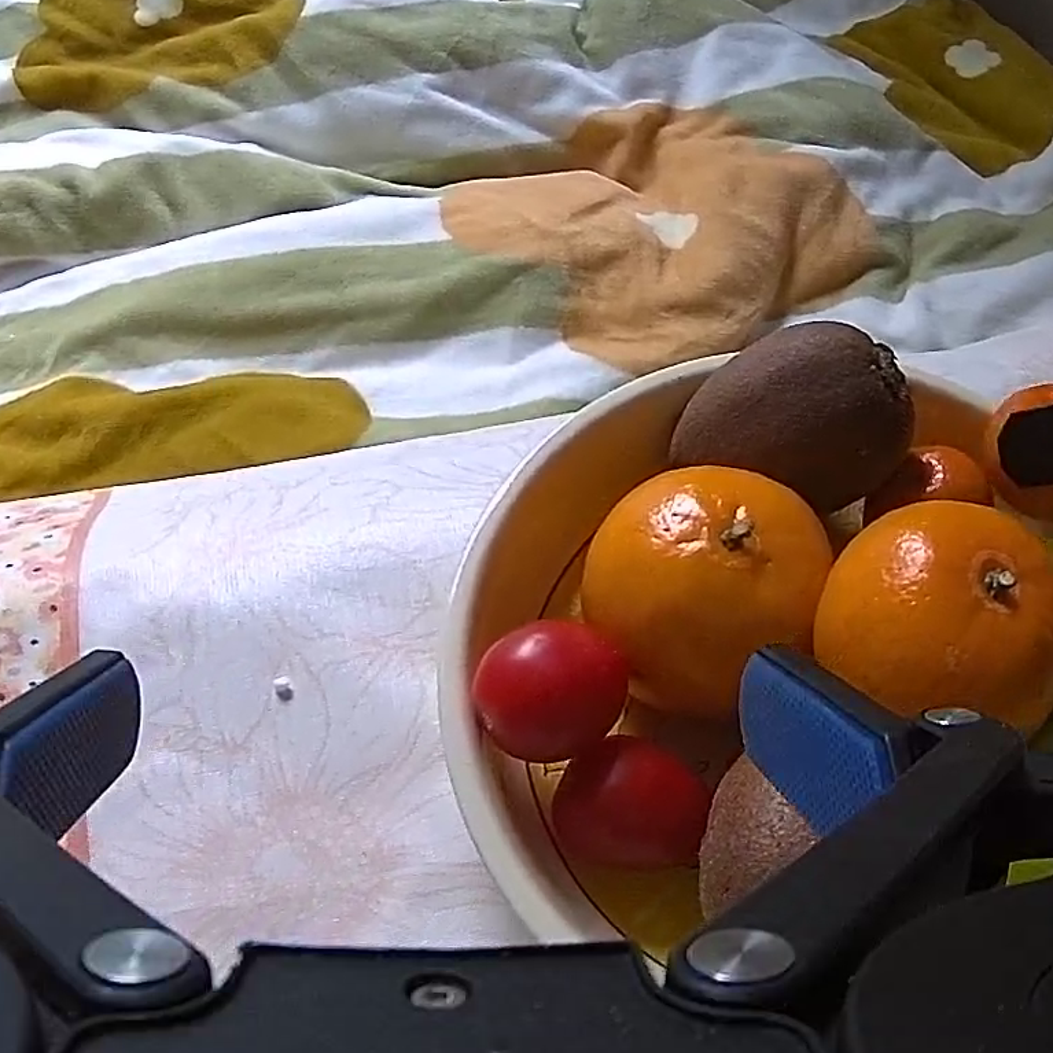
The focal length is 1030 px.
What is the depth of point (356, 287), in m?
0.607
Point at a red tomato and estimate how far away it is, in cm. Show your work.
Pixel: (549, 688)
Endpoints: (485, 728), (619, 646)
Span in the image = sqrt((619 - 485)^2 + (728 - 646)^2) = 157 px
Real span ≈ 3.5 cm
Distance from the camera = focal length * real span / span in the image = 1030 * 3.5 / 157 = 23.0 cm
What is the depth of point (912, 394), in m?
0.251
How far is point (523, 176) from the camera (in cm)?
69.9
